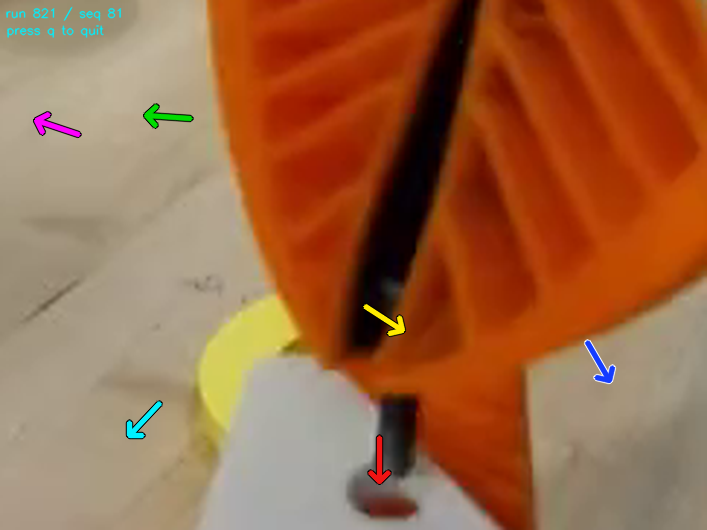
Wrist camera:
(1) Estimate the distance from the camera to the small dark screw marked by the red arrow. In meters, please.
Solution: 0.128
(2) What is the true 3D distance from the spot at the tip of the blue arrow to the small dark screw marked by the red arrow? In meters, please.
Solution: 0.287
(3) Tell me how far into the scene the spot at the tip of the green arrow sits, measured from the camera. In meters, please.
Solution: 0.550
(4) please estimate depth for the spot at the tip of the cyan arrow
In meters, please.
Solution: 0.382
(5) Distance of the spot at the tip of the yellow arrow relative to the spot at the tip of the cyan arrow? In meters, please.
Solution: 0.289
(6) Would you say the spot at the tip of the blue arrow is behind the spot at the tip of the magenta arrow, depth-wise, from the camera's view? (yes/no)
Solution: No
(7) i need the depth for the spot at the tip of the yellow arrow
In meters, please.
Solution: 0.109
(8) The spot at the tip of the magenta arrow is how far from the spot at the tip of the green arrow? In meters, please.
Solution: 0.051
